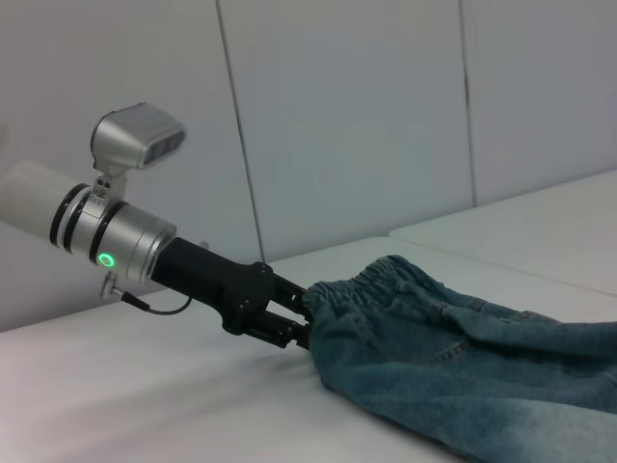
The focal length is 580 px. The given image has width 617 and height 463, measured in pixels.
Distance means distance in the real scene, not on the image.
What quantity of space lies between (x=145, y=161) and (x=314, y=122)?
1.527 ft

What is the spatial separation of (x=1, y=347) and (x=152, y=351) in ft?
0.687

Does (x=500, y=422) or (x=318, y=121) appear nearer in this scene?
(x=500, y=422)

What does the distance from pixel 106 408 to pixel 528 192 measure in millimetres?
834

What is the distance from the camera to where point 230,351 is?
1.831 ft

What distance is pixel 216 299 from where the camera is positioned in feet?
1.531

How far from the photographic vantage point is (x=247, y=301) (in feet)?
1.530

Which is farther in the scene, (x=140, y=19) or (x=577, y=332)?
(x=140, y=19)

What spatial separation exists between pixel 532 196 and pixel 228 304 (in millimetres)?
736

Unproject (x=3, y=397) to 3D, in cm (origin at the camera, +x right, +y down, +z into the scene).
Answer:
(-28.1, 14.9, 53.0)

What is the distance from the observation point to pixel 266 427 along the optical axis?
0.414 m

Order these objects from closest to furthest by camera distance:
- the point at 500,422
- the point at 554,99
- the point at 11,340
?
the point at 500,422
the point at 11,340
the point at 554,99

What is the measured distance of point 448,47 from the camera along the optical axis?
0.908 m

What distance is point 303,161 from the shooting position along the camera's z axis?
2.810 feet

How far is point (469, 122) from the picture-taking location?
3.148 feet

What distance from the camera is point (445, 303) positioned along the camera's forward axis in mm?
505

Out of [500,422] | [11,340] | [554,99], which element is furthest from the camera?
[554,99]

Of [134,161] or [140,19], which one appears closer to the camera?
[134,161]

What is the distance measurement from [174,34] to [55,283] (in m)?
0.351

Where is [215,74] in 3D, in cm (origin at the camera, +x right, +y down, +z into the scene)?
(-13.1, -20.9, 77.3)

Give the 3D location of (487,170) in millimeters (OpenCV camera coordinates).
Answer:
(294, -107, 1001)

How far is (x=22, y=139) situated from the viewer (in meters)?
0.701

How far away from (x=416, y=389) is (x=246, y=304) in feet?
0.481
